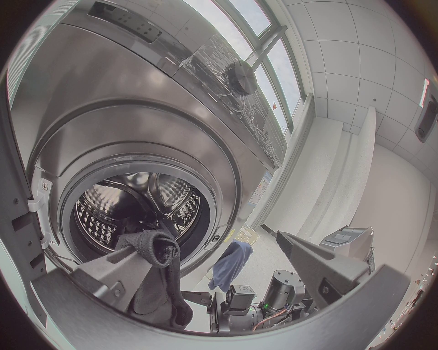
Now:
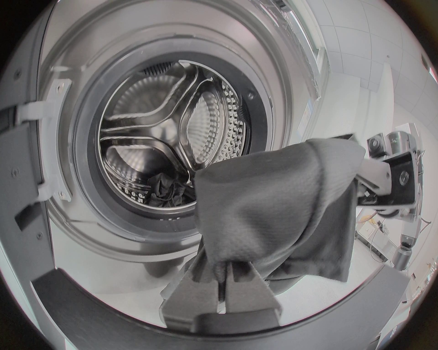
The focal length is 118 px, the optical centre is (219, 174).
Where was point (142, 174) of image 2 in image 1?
[114, 209]
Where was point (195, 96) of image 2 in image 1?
hidden
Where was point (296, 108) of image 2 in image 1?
[246, 186]
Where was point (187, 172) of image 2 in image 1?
[154, 213]
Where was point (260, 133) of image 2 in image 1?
[206, 210]
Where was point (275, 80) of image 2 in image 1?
[220, 171]
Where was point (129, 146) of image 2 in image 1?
[105, 186]
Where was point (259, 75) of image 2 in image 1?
[200, 174]
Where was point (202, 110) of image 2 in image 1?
hidden
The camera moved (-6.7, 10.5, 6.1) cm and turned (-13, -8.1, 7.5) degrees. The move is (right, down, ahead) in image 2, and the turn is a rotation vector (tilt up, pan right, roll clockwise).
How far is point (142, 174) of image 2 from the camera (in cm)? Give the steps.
Match in image 1: (114, 209)
Lens distortion: too large to triangulate
Depth ≈ 40.3 cm
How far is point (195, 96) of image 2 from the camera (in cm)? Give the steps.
Match in image 1: hidden, so can't triangulate
Depth ≈ 36.5 cm
